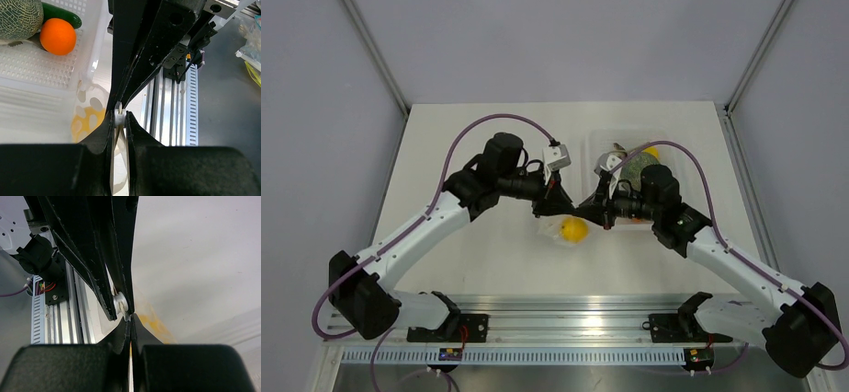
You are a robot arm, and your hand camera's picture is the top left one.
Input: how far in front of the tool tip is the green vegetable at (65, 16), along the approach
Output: 294 millimetres
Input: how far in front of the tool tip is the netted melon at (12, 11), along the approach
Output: 201 millimetres
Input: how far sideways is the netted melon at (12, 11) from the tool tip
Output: 186 millimetres left
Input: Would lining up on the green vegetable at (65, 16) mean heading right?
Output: Nope
